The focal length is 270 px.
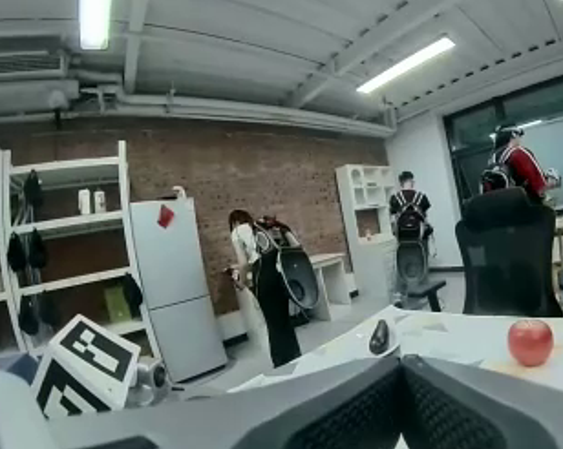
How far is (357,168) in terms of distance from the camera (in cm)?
388.0

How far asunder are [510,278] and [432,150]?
11.044ft

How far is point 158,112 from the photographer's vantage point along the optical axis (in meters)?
2.89

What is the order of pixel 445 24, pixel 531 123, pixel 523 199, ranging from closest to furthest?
pixel 523 199
pixel 445 24
pixel 531 123

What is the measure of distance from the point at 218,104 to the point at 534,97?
4.05 metres

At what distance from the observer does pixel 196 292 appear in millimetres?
2527

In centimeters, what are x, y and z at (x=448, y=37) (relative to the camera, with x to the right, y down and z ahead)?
(128.8, -167.6, 181.2)

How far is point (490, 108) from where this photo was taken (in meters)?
3.06

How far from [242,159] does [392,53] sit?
7.006 ft

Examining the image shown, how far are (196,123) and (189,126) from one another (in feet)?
0.31

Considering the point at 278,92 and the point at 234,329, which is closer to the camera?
the point at 234,329

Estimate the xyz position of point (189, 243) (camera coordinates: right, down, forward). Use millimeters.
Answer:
(-796, 161, 2535)

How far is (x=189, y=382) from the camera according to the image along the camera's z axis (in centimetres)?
242.1

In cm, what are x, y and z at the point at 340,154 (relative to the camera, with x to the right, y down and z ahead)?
(84.9, -107.1, 409.7)

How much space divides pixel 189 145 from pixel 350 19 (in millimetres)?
2118

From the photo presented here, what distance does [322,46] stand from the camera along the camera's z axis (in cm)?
263.4

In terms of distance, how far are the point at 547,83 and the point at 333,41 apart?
293.7 cm

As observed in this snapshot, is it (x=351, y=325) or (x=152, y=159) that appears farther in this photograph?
(x=152, y=159)

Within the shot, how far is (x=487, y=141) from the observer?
10.375ft

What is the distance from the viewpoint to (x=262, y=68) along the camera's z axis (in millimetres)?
3021

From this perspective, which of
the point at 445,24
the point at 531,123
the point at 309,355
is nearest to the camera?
the point at 309,355

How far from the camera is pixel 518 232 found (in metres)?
0.92

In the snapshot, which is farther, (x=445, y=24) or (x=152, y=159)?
(x=152, y=159)
